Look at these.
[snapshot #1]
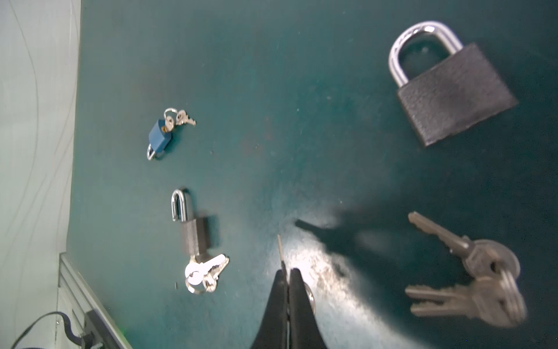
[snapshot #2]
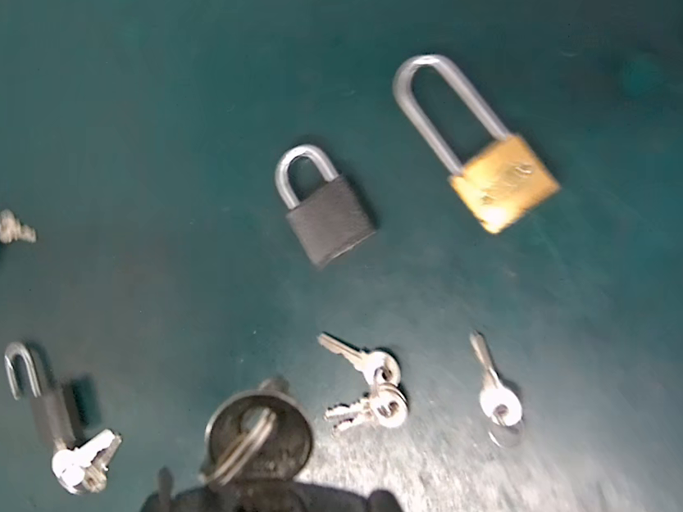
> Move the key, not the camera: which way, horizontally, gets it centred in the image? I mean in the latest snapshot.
left
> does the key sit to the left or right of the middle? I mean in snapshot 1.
right
